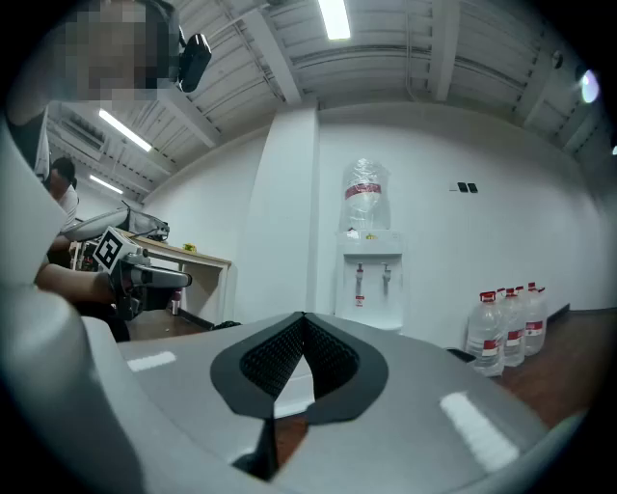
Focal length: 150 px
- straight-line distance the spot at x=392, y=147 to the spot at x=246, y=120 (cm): 228.6
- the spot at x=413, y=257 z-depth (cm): 88.7
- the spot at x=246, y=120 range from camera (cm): 189.8
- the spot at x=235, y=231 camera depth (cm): 143.7
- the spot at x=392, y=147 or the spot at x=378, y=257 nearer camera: spot at x=378, y=257
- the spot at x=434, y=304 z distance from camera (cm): 75.2
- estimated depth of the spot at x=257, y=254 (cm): 98.2
